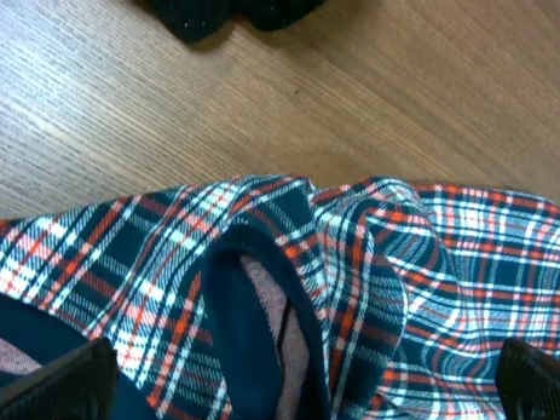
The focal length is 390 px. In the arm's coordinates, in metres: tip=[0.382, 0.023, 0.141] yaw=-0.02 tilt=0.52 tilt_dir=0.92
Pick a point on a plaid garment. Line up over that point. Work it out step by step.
Plaid garment: at (445, 268)
Where the gripper would land: (248, 288)
Offset right in the image ≈ 0.127 m
Offset up in the image ≈ -0.001 m
Image right, in the arm's axes = (cos(yaw), sin(yaw)) = (cos(-0.02), sin(-0.02)) = (1.000, -0.020)
Image up, in the arm's axes = (-sin(yaw), cos(yaw)) = (0.020, 1.000)
Move = offset right × image right + offset up × image up = 0.127 × (1.000, -0.020) + (-0.001) × (0.020, 1.000) = (0.127, -0.004) m
Target = tip + move = (0.382, 0.023) + (0.127, -0.004) = (0.509, 0.019) m
Distance to move = √(0.127² + (-0.004)²) = 0.127 m
Lined up already (within 0.02 m)? 0.127 ≥ 0.02, so no
